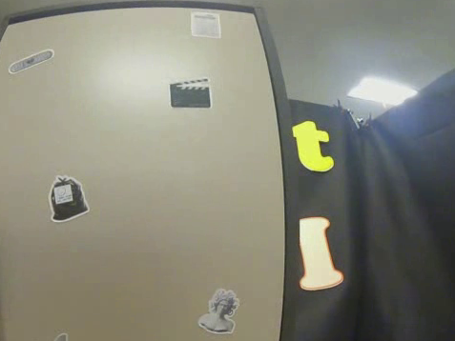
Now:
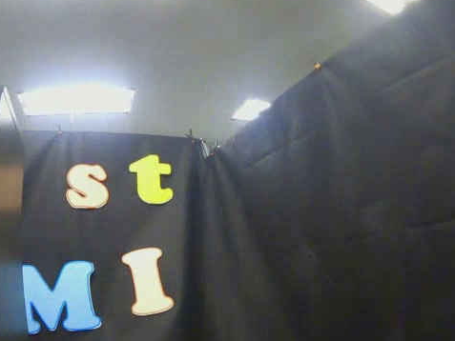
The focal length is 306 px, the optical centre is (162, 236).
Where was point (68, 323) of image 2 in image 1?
hidden
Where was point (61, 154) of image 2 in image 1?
hidden
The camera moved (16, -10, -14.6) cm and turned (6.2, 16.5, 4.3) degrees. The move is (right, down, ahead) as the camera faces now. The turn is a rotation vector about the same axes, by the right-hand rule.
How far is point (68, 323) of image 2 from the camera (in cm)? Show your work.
In image 1: hidden, so can't triangulate
Depth: about 112.8 cm
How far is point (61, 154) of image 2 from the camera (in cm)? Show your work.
In image 1: hidden, so can't triangulate
Depth: about 151.5 cm
